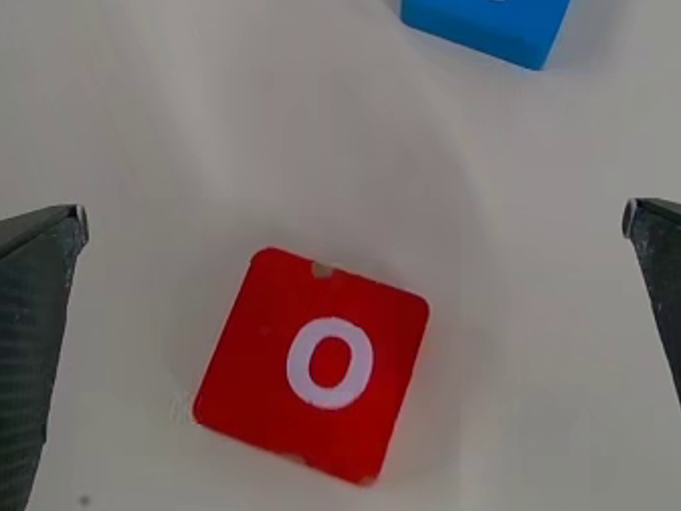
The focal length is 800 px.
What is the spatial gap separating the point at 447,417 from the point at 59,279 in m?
0.069

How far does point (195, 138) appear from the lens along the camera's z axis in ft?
0.509

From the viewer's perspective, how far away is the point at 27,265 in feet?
0.281

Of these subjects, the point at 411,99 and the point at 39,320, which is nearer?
the point at 39,320

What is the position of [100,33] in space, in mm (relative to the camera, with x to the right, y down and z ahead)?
(-51, -47, 165)

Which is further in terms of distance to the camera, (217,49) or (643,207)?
(217,49)

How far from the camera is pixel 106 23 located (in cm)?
16.6

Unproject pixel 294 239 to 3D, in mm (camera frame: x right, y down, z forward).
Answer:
(-9, -3, 148)

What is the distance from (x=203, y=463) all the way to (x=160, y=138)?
2.45 inches

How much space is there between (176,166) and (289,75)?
0.030m

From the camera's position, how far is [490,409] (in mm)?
136

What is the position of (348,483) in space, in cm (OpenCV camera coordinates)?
(0.1, 3.5, 13.0)

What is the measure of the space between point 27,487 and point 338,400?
0.181 ft

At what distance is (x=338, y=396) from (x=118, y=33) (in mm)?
90

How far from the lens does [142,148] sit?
15.4 centimetres

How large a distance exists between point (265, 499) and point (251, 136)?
0.218 feet

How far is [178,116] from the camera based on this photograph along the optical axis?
0.157 m

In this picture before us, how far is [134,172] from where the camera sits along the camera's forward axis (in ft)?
0.500

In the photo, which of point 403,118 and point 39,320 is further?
point 403,118

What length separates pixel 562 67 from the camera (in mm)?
161

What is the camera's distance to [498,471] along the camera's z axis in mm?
133
